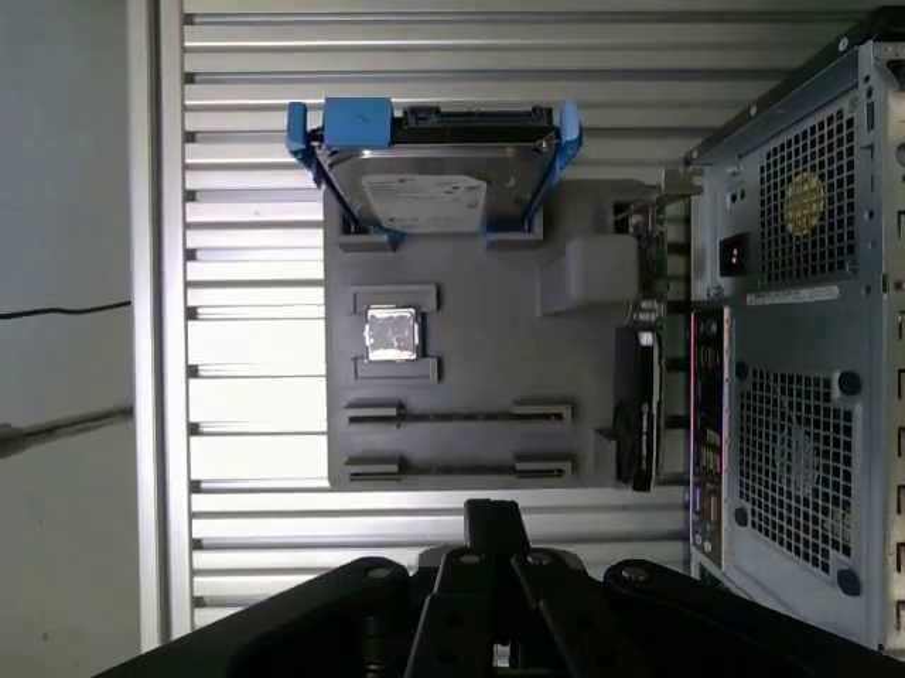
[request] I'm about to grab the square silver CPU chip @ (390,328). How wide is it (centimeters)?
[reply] 3.3 centimeters
